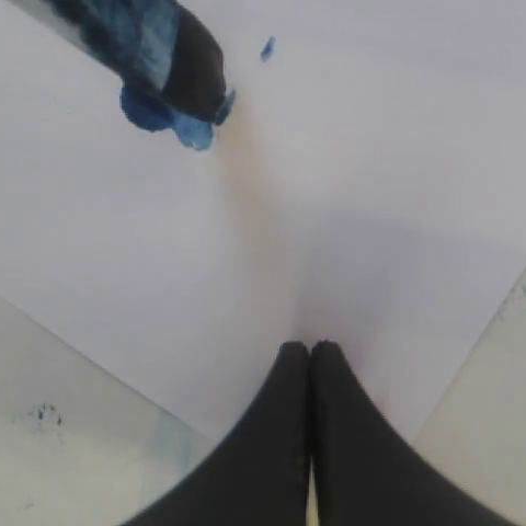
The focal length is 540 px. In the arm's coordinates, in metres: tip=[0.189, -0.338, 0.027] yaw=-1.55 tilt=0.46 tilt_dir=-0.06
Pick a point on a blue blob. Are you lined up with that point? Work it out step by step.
Blue blob: at (167, 119)
Spot straight below the gripper: (306, 375)
Gap right in the picture ≈ -0.034 m
Gap up in the picture ≈ 0.062 m
Picture right, in the arm's axes = (cos(yaw), sin(yaw)) = (cos(-1.55), sin(-1.55)) = (0.021, -1.000)
Picture up, in the arm's axes = (-sin(yaw), cos(yaw)) = (1.000, 0.021)
Move = gap right · picture right + gap up · picture up = -0.034 · (0.021, -1.000) + 0.062 · (1.000, 0.021) = (0.061, 0.035) m
Goal = tip + move = (0.189, -0.338) + (0.061, 0.035) = (0.250, -0.303) m
Distance to move = √(0.061² + 0.035²) = 0.070 m
Lined up (within 0.02 m)? 0.070 ≥ 0.02, so no
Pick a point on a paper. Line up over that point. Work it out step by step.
Paper: at (391, 164)
Spot straight below the gripper: (306, 375)
Gap right in the picture ≈ 0.022 m
Gap up in the picture ≈ 0.052 m
Picture right, in the arm's axes = (cos(yaw), sin(yaw)) = (cos(-1.55), sin(-1.55)) = (0.021, -1.000)
Picture up, in the arm's axes = (-sin(yaw), cos(yaw)) = (1.000, 0.021)
Move = gap right · picture right + gap up · picture up = 0.022 · (0.021, -1.000) + 0.052 · (1.000, 0.021) = (0.052, -0.021) m
Goal = tip + move = (0.189, -0.338) + (0.052, -0.021) = (0.241, -0.359) m
Distance to move = √(0.052² + (-0.021)²) = 0.056 m
Lined up already (within 0.02 m)? 0.056 ≥ 0.02, so no
